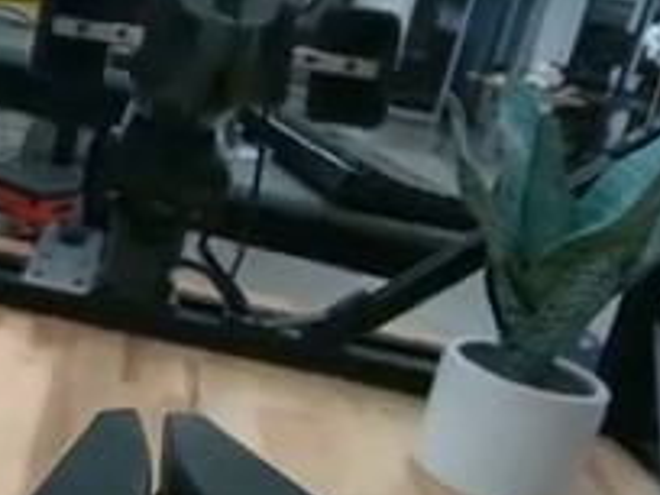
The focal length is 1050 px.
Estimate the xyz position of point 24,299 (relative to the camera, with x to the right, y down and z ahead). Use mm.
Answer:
(-222, 38, 740)

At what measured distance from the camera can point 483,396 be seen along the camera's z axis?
2.111 feet

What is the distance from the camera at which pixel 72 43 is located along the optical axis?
546 mm

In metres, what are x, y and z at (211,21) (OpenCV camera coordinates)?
(-0.059, -0.110, 0.513)

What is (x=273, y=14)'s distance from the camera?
527mm

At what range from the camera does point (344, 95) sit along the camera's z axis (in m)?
0.581

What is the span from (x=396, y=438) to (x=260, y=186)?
224mm

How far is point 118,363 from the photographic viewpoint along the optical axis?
26.71 inches

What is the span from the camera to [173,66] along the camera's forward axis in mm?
532

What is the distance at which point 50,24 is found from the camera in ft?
1.767

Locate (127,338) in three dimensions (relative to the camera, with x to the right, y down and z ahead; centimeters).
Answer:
(-14.4, 6.4, 73.4)

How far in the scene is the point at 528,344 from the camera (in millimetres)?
691

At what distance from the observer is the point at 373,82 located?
1.905 feet
